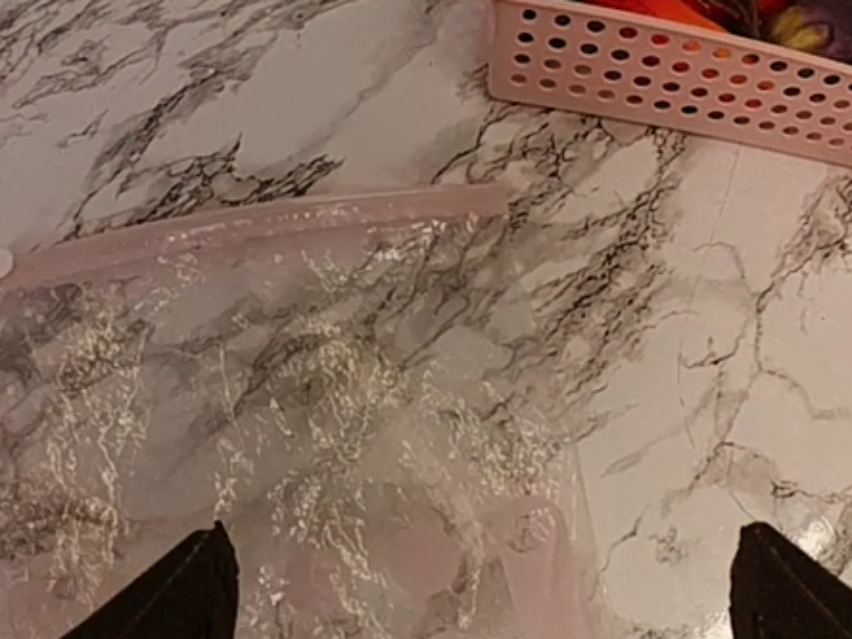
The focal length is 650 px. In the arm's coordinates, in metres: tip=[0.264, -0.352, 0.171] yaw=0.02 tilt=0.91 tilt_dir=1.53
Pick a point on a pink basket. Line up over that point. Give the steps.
Pink basket: at (605, 62)
Spot straight below the gripper: (453, 553)
Gap right in the image: about 0.068 m
Gap up in the image: about 0.211 m
Image right, in the arm's axes = (cos(yaw), sin(yaw)) = (cos(0.02), sin(0.02)) = (1.000, 0.020)
Image up, in the arm's axes = (-sin(yaw), cos(yaw)) = (-0.020, 1.000)
Move = gap right * image right + gap up * image up = 0.068 * (1.000, 0.020) + 0.211 * (-0.020, 1.000) = (0.064, 0.212) m
New position = tip + move = (0.264, -0.352) + (0.064, 0.212) = (0.328, -0.140) m
Distance to move = sqrt(0.064^2 + 0.212^2) = 0.221 m
Lined up already (within 0.02 m)? 0.221 >= 0.02, so no
